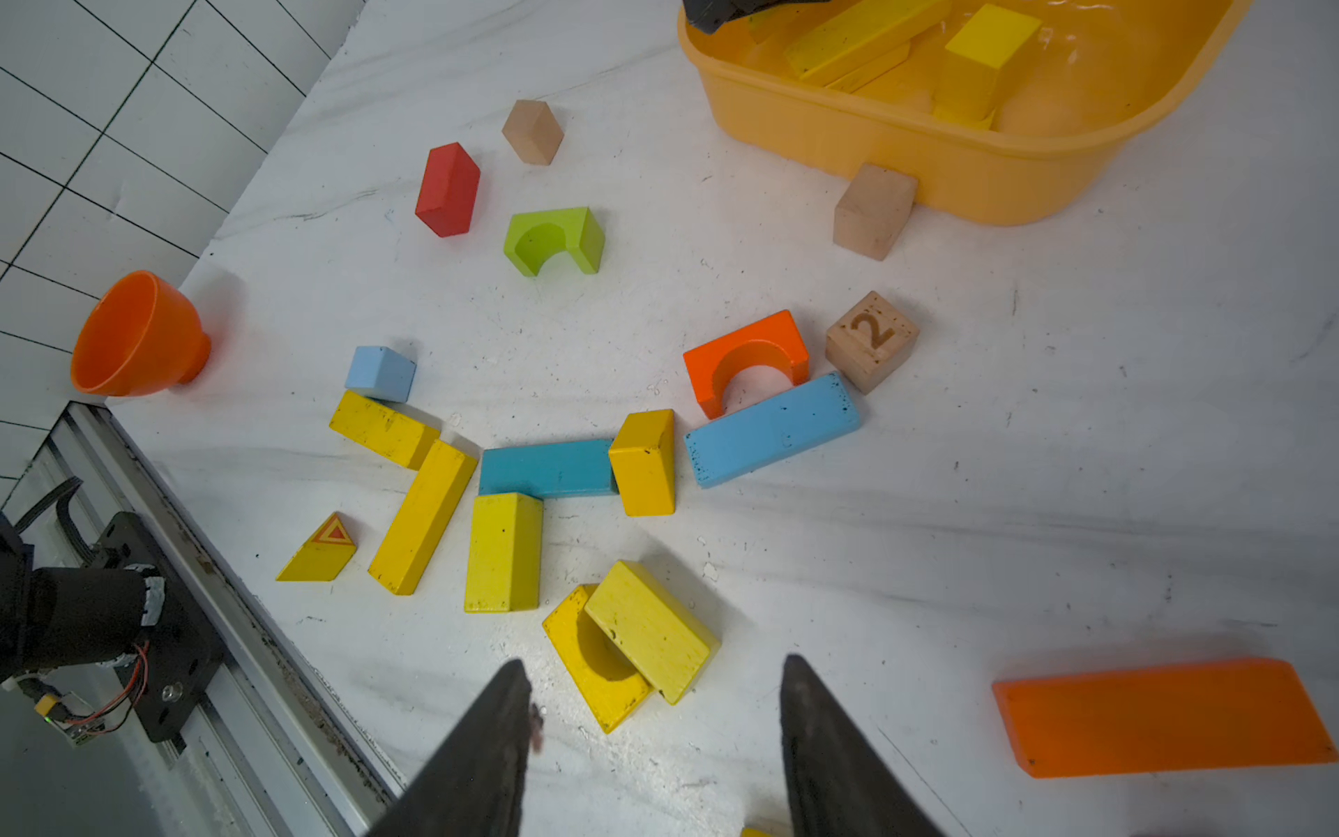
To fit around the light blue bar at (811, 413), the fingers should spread 3 centimeters.
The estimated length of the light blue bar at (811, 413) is 9 centimeters.
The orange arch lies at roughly 24 centimeters from the camera.
